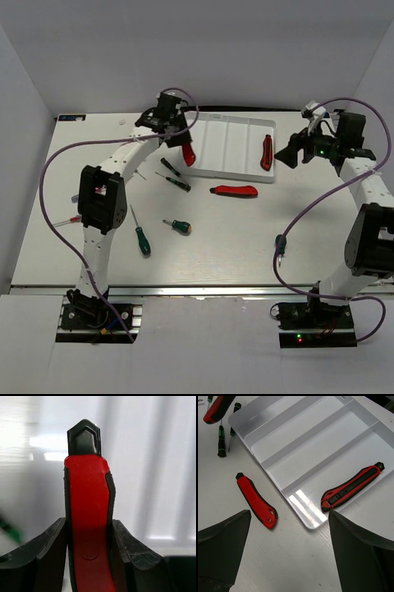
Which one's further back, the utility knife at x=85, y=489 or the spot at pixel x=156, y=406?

the spot at pixel x=156, y=406

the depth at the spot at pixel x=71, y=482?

12.4 cm

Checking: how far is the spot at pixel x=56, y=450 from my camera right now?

23.9 cm

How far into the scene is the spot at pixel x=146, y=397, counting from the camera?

26.9 cm

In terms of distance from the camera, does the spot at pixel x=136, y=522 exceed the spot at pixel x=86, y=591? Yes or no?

yes

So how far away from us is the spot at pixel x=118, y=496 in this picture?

27.7 cm

